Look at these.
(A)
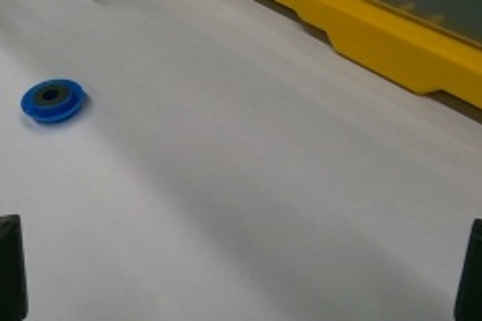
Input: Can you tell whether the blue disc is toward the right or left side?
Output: Left
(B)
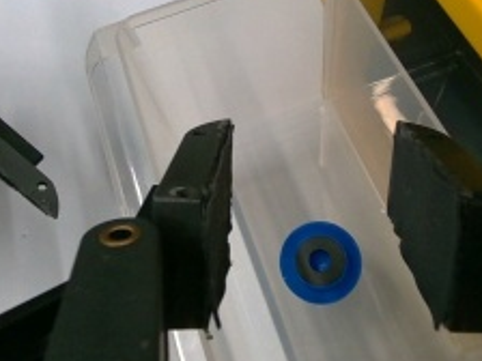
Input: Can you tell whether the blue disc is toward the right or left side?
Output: Right
